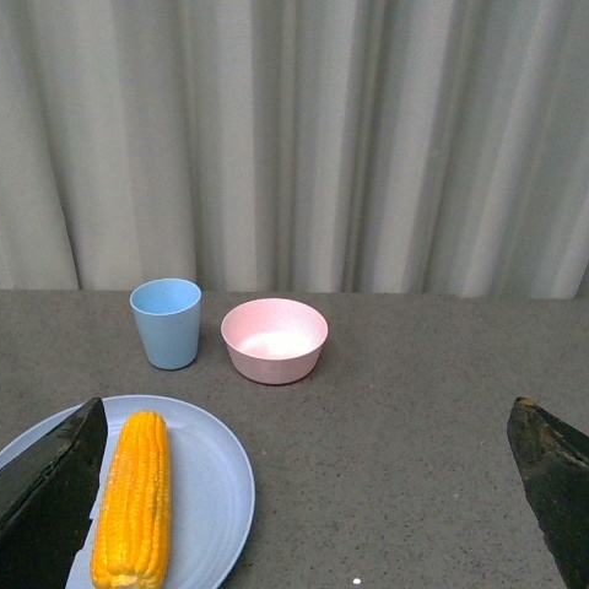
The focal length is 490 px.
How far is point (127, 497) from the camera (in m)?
0.35
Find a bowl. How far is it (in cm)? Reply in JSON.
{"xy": [274, 338], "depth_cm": 60.1}
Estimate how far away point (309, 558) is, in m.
0.36
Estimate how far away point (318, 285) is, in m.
0.72
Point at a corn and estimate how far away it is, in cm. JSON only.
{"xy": [136, 497], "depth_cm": 35.2}
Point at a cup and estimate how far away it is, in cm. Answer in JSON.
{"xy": [167, 322], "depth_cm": 51.0}
